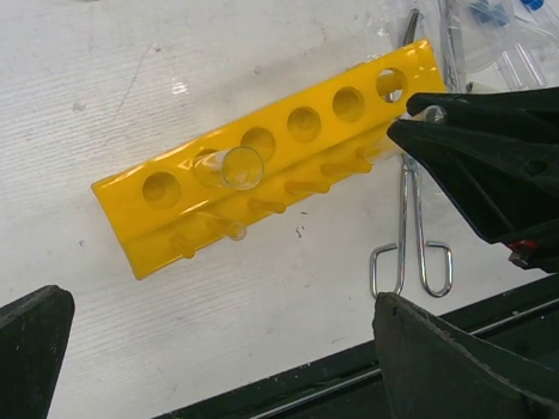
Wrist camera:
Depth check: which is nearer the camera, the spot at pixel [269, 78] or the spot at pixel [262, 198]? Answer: The spot at pixel [262, 198]
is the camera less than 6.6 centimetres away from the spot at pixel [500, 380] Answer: No
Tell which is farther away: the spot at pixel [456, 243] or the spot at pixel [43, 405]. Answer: The spot at pixel [456, 243]
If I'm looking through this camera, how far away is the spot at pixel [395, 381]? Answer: 12.9 centimetres
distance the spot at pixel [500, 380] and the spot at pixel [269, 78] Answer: 35.1 centimetres
